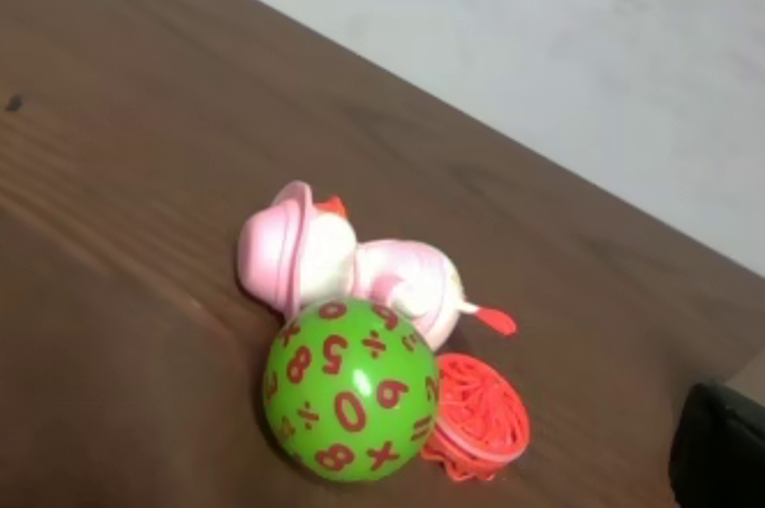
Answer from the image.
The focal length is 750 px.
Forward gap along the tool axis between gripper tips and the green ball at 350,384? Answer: 4.8 inches forward.
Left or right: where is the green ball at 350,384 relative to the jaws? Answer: Pretty sure it's right.
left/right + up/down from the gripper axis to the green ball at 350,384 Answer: It's 0.6 inches right and 4.2 inches down in the gripper's frame.
